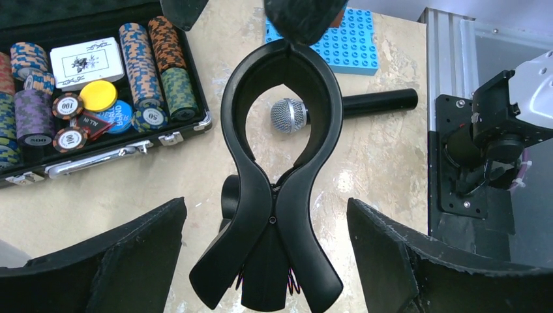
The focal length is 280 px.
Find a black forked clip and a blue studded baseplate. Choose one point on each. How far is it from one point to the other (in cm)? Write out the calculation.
Black forked clip: at (263, 250), depth: about 9.8 cm
Blue studded baseplate: at (346, 48), depth: about 47.2 cm
Offset across the image: about 24.8 cm
Depth offset = 47.2 - 9.8 = 37.4 cm
Total distance = sqrt(offset across the image^2 + depth offset^2) = sqrt(24.8^2 + 37.4^2) = 44.9 cm
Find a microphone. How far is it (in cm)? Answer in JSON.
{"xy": [385, 102], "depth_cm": 44.0}
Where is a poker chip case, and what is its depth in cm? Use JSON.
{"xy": [54, 25], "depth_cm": 40.9}
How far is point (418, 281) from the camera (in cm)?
7.3
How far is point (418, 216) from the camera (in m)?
0.404
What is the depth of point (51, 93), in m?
0.386
